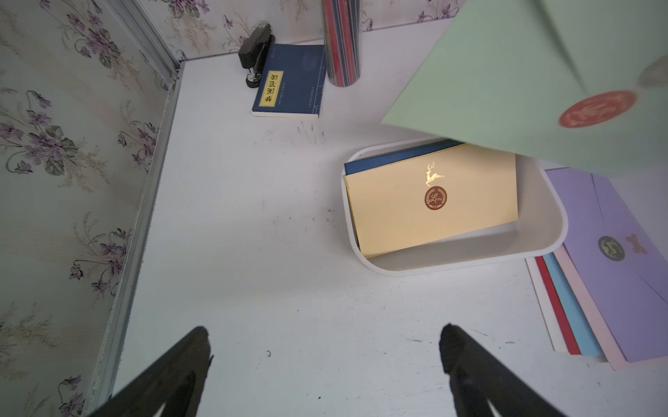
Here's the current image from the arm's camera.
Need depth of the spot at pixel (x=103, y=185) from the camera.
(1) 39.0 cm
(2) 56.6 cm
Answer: 1
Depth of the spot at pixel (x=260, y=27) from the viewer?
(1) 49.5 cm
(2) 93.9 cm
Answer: 1
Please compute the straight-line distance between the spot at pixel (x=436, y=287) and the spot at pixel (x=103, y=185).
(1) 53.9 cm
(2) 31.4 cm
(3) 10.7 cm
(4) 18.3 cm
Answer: 1
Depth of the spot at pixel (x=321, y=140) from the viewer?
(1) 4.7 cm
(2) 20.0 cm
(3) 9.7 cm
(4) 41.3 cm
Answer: 4
